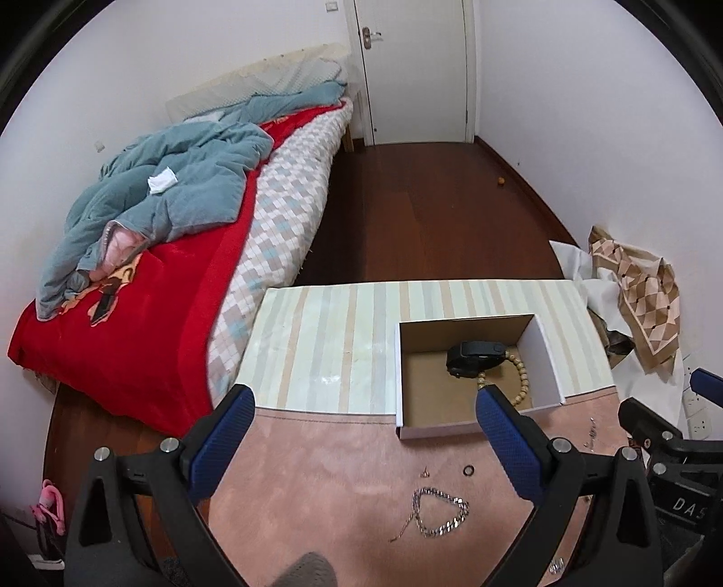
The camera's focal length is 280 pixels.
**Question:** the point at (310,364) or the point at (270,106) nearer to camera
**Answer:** point at (310,364)

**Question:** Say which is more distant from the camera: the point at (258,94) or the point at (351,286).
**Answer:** point at (258,94)

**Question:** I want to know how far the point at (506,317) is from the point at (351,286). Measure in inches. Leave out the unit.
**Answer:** 9.9

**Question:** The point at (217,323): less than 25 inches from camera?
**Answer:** yes

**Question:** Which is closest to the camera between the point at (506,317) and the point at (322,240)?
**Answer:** point at (506,317)

